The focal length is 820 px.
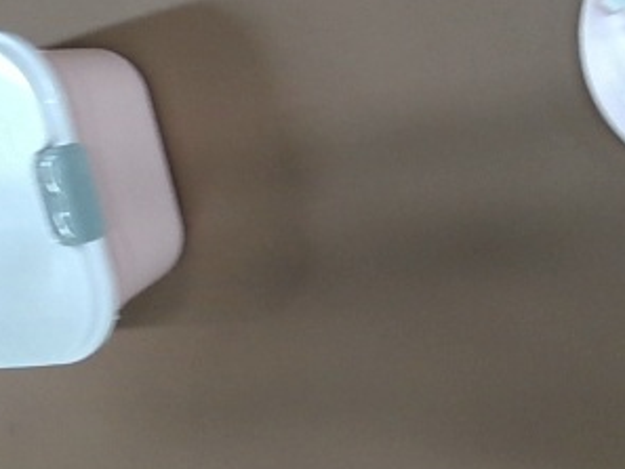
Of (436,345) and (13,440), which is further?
(13,440)

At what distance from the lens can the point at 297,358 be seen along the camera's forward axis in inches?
26.33

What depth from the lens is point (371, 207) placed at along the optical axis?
605mm

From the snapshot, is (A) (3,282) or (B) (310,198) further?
(B) (310,198)

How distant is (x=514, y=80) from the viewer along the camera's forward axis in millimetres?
538

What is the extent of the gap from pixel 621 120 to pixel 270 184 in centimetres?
25.7

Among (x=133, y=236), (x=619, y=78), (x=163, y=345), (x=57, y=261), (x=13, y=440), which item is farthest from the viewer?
(x=13, y=440)

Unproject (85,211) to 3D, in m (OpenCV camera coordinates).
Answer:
(-0.148, -0.015, 0.522)

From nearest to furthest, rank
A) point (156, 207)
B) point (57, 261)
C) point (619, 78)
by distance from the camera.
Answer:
point (619, 78) → point (57, 261) → point (156, 207)

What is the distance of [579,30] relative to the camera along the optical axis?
1.682 ft

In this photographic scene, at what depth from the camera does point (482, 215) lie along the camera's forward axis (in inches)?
22.51

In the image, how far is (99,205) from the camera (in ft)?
1.74

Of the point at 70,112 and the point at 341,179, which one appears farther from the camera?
the point at 341,179

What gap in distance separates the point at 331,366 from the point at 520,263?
6.97 inches

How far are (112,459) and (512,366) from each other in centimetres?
41.5

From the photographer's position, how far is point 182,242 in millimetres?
683

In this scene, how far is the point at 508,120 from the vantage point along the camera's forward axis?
0.55m

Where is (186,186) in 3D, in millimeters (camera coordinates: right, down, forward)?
(-105, -40, 668)

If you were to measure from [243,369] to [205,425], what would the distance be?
77 millimetres

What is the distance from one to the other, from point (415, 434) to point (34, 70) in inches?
15.35

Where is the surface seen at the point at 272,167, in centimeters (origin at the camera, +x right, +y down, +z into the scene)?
(-3.2, -5.2, 63.0)

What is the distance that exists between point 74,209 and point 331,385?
26.1cm

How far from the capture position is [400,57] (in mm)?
565
